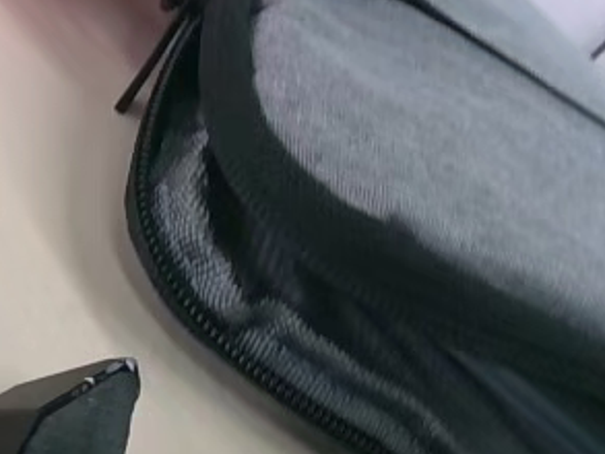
**Question:** Looking at this photo, what's the depth of the spot at pixel (473, 240)?
**Answer:** 14.3 centimetres

**Question:** Roughly how far is the spot at pixel (345, 450) from the spot at pixel (261, 213) in the actual scene?
**Answer:** 4.4 centimetres

**Question:** How much is the distance from the spot at pixel (54, 176) to the spot at pixel (104, 153)?
**Answer:** 1.5 centimetres

**Question:** Guess how far the spot at pixel (261, 213) is from the lens.
**Answer:** 13.5 centimetres

**Question:** is the spot at pixel (345, 450) further away than 6 centimetres from cam
**Answer:** Yes

**Question:** dist the spot at pixel (552, 432) to the spot at pixel (473, 240)?
**Answer:** 4.9 centimetres

